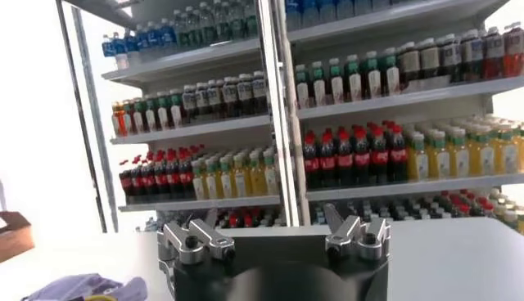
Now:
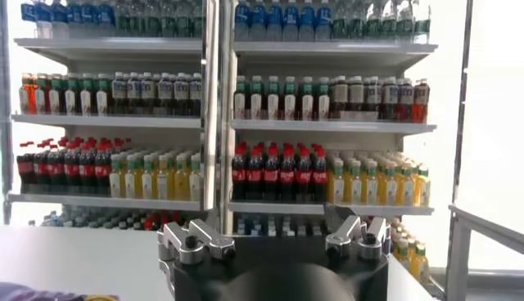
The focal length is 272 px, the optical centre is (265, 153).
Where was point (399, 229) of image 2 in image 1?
[502, 200]
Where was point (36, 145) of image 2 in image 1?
[131, 162]
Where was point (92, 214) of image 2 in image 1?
[183, 217]
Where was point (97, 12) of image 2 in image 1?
[160, 35]
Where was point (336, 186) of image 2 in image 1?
[419, 161]
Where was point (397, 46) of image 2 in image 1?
out of view
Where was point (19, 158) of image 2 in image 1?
[120, 175]
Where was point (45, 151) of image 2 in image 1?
[138, 166]
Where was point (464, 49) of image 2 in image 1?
out of view
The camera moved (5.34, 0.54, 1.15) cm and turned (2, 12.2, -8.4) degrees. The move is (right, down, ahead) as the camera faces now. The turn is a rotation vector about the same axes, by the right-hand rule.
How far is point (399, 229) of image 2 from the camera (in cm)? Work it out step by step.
Same point in image 1: (502, 200)
Lens distortion: small
Without the rotation = (502, 200) rotated by (-2, -12.2, 8.4) degrees = (408, 229)
Parallax in x = 408 - 399 = 9 px, too small to triangulate
Depth ≈ 127.0 cm
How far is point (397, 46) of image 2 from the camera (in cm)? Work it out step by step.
Same point in image 1: out of view, so can't triangulate
Depth ≈ 115.9 cm
